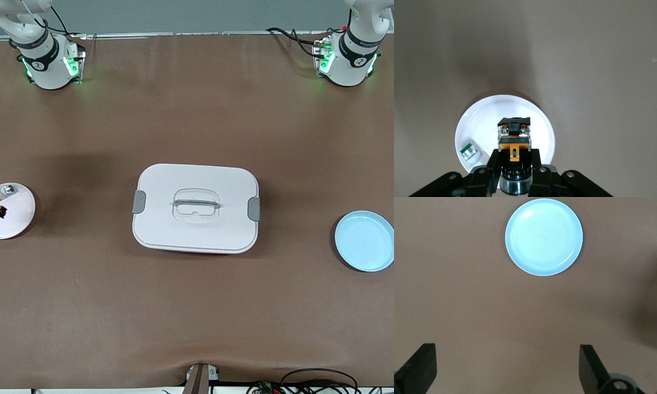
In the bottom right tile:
I need the width of the light blue plate at (x=543, y=236). In cm, please. Format: JSON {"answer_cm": 18.7}
Let me know the depth of the light blue plate at (x=543, y=236). In cm, please. Format: JSON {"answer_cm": 59.5}
